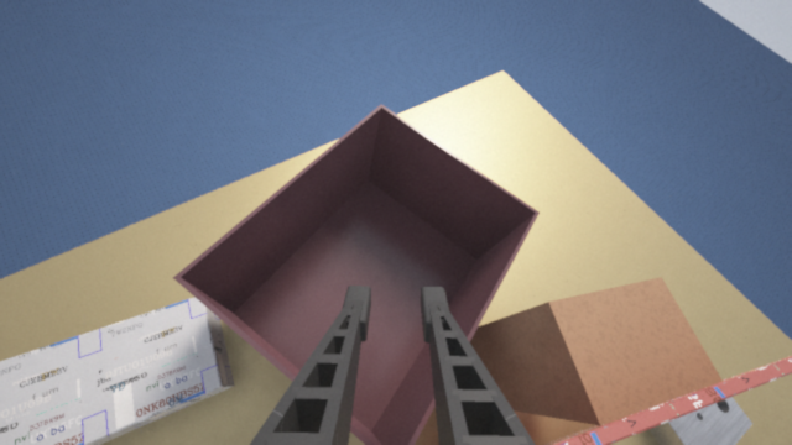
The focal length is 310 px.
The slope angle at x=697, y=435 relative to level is 0°.
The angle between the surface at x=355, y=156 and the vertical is 0°.
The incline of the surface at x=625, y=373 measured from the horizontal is 0°.
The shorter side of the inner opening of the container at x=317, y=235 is 131 mm.
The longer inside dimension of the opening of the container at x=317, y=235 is 163 mm.
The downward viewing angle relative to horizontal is 61°.
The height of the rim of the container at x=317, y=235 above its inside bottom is 94 mm.
